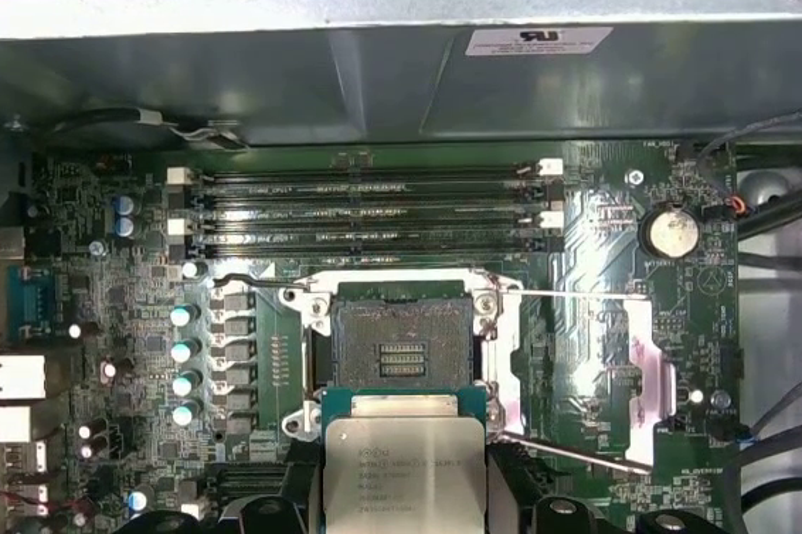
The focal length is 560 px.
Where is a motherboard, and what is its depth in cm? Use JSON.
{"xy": [217, 291], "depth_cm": 24.1}
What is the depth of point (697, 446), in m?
0.239
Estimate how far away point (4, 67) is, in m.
0.138
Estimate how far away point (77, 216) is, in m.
0.243
